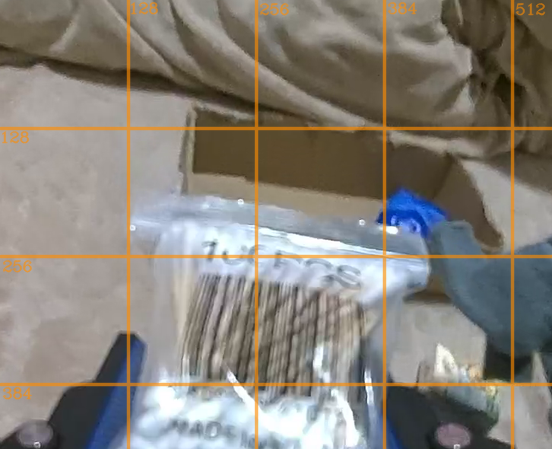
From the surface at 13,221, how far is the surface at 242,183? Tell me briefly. Around 0.197 metres, point to point.
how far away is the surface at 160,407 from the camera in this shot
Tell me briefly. 0.079 metres.
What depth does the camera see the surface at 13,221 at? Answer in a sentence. It's about 0.323 metres away.
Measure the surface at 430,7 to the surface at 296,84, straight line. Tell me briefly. Approximately 0.178 metres.
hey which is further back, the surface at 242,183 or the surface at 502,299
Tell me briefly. The surface at 242,183.
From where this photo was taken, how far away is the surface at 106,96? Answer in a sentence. It's about 0.469 metres away.
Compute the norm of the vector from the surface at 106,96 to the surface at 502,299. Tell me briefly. About 0.452 metres, straight-line.
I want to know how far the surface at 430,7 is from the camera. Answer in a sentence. I'd estimate 0.461 metres.
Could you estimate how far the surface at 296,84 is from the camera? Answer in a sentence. It's about 0.495 metres away.
